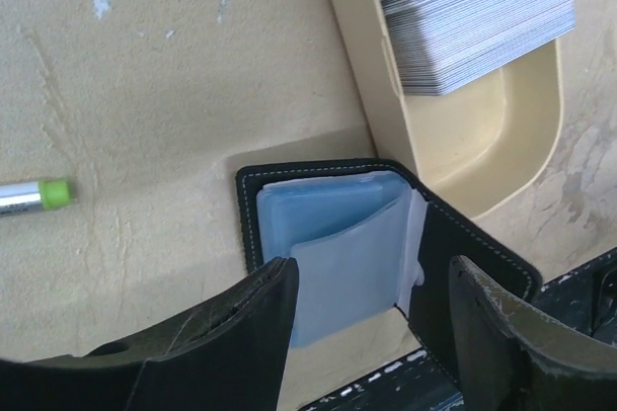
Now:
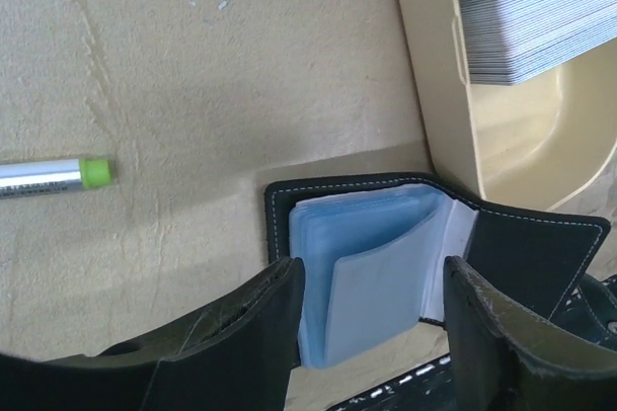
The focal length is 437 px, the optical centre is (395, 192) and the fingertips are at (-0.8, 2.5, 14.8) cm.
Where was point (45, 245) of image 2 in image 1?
[9, 264]
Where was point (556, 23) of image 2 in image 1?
[477, 38]
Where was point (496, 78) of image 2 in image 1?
[426, 90]
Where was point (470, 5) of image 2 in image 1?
[396, 25]
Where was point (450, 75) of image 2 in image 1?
[386, 88]
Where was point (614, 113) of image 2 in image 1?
[551, 115]
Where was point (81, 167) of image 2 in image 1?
[41, 189]
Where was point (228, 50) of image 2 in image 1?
[178, 74]
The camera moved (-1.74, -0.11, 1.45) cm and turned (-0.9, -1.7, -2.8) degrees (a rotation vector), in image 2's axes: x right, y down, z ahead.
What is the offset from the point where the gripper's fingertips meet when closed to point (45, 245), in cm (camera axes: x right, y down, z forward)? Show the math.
Match in image 1: (9, 264)
Lens distortion: small
With the camera's turn undone = (9, 264) rotated by (0.9, 1.7, 2.8) degrees = (29, 237)
Shift in x = 29 - 45 = -16 px
Pixels from centre = 29 - 395 = -366 px
Depth = (focal length * move right - pixels from centre * move ahead) / shift = (437 * (-1.74) - (-366) * 1.45) / (-16) = (-760.38 - (-530.7)) / (-16) = -229.68 / (-16) = 14.4 cm
Right of the camera: about -11.7 cm
Down from the camera: about 1.8 cm
From the fingertips = (right, down, depth) - fingertips = (-11.7, 1.8, 14.4) - (-0.8, 2.5, 14.8) = (-10.9, -0.7, -0.4) cm
Between the fingers? no
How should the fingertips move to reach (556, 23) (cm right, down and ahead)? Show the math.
Match in image 1: (477, 38)
Lens distortion: small
With the camera's turn undone = (477, 38) rotated by (0.9, 1.7, 2.8) degrees = (499, 34)
Shift in x = 499 - 556 = -57 px
Pixels from centre = 499 - 395 = 104 px
Depth = (focal length * move right - pixels from centre * move ahead) / shift = (437 * (-1.74) - 104 * 1.45) / (-57) = (-760.38 - 150.8) / (-57) = -911.18 / (-57) = 16.0 cm
Right of the camera = (x - centre x) * depth / focal length = (556 - 395) * 16.0 / 437 = 5.9 cm
Down from the camera = (y - centre y) * depth / focal length = (23 - 192) * 16.0 / 437 = -6.2 cm
From the fingertips = (right, down, depth) - fingertips = (5.9, -6.2, 16.0) - (-0.8, 2.5, 14.8) = (6.7, -8.7, 1.2) cm
Between the fingers? no
